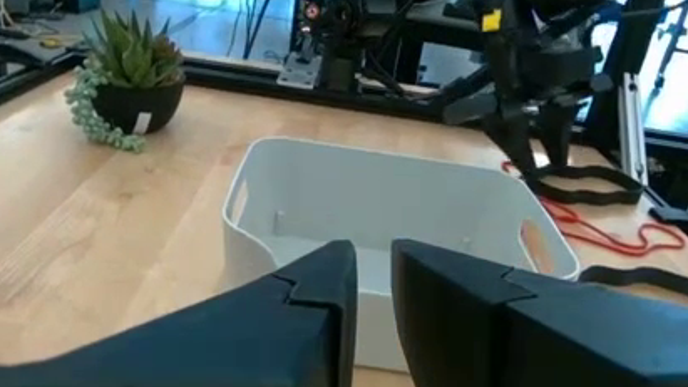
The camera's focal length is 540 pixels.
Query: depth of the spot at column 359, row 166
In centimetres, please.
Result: Its depth is about 40.3 centimetres.
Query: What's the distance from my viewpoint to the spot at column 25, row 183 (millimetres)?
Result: Looks like 440 millimetres.
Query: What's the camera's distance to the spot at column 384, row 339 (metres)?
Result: Somewhere near 0.308 metres.
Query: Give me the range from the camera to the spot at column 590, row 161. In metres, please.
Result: 0.697 metres, roughly.
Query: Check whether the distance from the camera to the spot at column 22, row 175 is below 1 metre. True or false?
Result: true
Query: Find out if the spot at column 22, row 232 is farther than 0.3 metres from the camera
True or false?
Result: true
